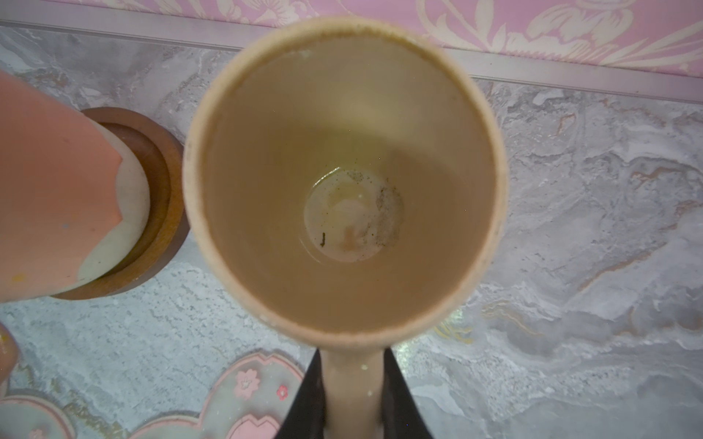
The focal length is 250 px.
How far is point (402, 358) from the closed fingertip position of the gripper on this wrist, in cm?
6.9

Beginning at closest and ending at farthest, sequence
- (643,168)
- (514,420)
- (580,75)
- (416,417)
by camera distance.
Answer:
1. (416,417)
2. (514,420)
3. (643,168)
4. (580,75)

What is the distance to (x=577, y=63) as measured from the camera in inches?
7.79

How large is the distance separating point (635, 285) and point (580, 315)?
1.65 inches

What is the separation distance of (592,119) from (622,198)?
0.06 meters

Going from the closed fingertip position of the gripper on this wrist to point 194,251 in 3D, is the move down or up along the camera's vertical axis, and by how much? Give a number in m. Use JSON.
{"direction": "up", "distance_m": 0.028}

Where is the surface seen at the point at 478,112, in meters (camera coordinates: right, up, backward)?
(0.033, 0.025, -0.065)

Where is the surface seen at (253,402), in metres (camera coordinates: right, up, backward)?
(-0.057, -0.102, -0.142)

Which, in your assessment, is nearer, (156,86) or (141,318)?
(141,318)

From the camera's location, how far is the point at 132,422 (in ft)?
0.46

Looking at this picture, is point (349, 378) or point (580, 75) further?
point (580, 75)

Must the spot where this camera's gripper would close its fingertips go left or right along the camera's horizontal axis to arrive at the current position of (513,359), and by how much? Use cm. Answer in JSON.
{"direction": "right", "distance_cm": 9.7}

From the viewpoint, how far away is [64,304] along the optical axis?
14.8 centimetres

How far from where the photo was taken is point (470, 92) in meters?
0.06

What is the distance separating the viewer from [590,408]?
0.479 ft

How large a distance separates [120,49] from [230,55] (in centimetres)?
7.7

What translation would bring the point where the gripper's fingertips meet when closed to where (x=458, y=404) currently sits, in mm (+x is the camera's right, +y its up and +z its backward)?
(62, -54, -50)

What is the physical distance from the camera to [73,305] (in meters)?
0.15

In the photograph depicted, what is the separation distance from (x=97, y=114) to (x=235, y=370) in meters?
0.17

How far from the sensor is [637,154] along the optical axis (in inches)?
6.74

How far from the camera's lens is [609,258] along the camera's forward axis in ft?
0.53

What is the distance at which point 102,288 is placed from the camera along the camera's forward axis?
139mm

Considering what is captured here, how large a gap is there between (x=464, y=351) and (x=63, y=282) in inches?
8.09

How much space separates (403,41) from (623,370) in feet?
0.71

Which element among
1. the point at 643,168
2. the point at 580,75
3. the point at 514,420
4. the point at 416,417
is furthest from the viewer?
the point at 580,75

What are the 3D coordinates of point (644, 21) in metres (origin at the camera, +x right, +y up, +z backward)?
(0.193, 0.120, -0.164)
